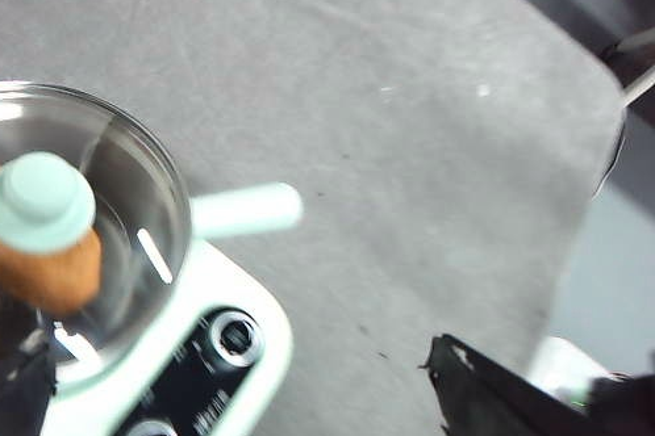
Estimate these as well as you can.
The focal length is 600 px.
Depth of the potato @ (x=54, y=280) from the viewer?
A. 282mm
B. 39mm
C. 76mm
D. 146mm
A
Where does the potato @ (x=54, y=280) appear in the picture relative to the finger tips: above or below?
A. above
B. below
A
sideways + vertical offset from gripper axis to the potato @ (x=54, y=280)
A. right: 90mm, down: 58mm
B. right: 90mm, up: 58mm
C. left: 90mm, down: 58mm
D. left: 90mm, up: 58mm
C
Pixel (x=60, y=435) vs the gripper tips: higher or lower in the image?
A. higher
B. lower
B
